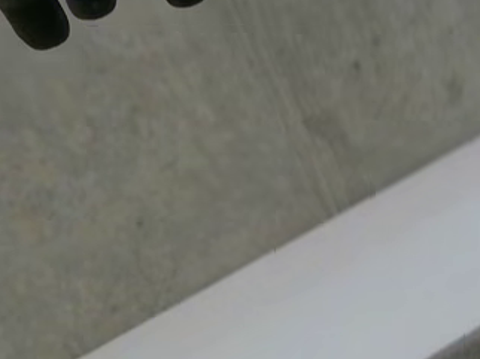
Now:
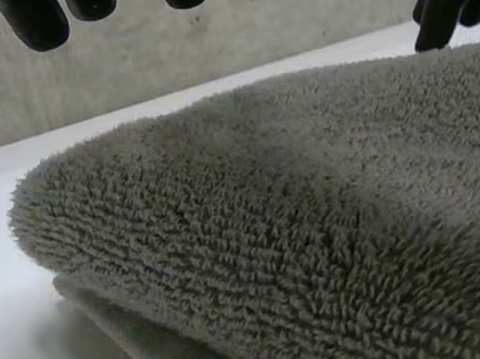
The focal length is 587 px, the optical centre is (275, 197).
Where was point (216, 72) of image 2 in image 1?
[476, 129]
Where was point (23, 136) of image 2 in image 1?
[318, 221]
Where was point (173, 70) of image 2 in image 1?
[437, 137]
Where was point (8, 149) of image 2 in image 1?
[312, 237]
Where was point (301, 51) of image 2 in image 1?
out of view
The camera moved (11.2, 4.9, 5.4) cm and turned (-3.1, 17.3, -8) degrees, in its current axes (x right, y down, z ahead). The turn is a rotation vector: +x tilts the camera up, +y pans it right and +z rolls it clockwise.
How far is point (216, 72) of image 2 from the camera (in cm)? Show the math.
Match in image 1: (476, 129)
Lens distortion: small
Without the rotation = (476, 129) rotated by (3.1, -17.3, 8) degrees = (302, 116)
Parallax in x = 302 - 216 = 86 px
Pixels from centre = 302 - 275 = 27 px
Depth = (focal length × move right - pixels from centre × move ahead) / parallax = (587 × 11.2 - 27 × 5.4) / 86 = (6574.4 - 145.8) / 86 = 6428.6 / 86 = 74.8 cm
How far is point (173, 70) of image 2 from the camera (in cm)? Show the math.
Match in image 1: (437, 137)
Lens distortion: small
Without the rotation = (437, 137) rotated by (3.1, -17.3, 8) degrees = (265, 118)
Parallax in x = 265 - 173 = 92 px
Pixels from centre = 265 - 275 = -10 px
Depth = (focal length × move right - pixels from centre × move ahead) / parallax = (587 × 11.2 - (-10) × 5.4) / 92 = (6574.4 - (-54)) / 92 = 6628.4 / 92 = 72.0 cm
